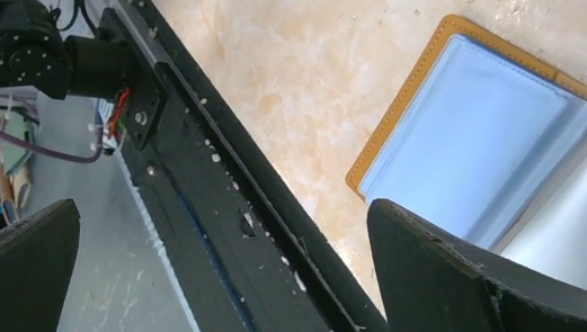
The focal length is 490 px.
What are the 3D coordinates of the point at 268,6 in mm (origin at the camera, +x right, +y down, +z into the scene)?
(-18, -114, 341)

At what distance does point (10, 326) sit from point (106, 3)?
551 mm

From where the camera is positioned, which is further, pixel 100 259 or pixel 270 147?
pixel 100 259

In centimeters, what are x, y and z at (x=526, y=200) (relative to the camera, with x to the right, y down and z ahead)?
(9.3, 1.4, 20.8)

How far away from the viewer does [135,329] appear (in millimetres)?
477

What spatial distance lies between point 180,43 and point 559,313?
0.416 m

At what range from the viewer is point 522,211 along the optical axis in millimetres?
209

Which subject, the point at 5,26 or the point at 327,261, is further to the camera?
the point at 5,26

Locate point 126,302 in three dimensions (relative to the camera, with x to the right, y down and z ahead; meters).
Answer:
(-0.173, 0.141, 0.494)

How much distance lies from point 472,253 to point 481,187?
12.3cm

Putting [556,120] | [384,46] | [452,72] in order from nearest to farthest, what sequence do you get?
[556,120] → [452,72] → [384,46]

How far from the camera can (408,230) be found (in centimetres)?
12.1

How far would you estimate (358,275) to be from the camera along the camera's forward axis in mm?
280

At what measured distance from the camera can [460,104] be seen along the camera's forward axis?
0.743ft

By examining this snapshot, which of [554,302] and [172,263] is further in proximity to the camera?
[172,263]

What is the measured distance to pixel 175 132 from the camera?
1.424ft

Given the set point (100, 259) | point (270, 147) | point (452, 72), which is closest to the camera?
point (452, 72)

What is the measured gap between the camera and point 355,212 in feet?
0.925

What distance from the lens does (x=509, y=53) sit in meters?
0.218

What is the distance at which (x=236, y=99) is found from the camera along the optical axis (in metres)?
0.367

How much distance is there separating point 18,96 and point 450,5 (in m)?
0.767

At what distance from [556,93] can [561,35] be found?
26 millimetres

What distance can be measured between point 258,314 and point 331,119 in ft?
0.479
